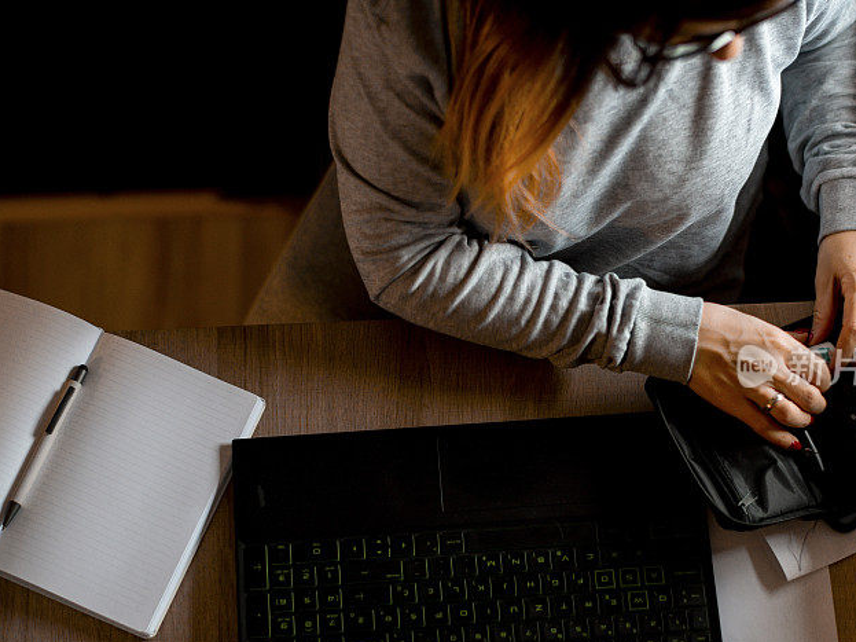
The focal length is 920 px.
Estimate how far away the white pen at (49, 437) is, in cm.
74.8
